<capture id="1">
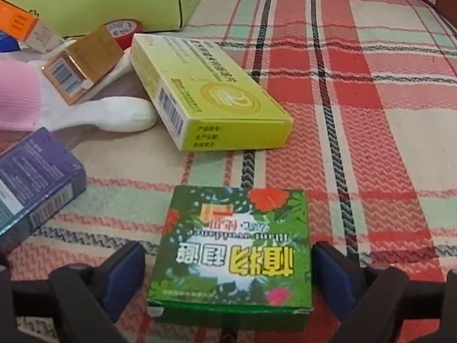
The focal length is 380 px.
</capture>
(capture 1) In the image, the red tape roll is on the left.
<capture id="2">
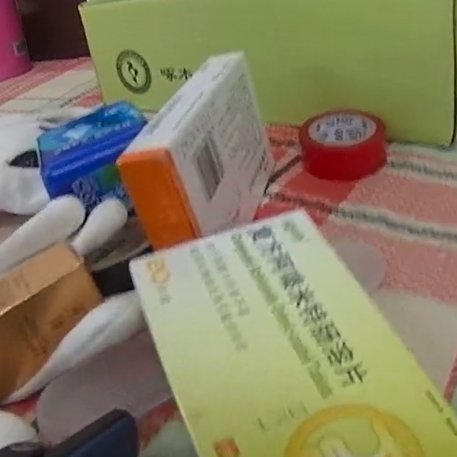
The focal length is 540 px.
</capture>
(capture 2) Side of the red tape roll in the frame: right.
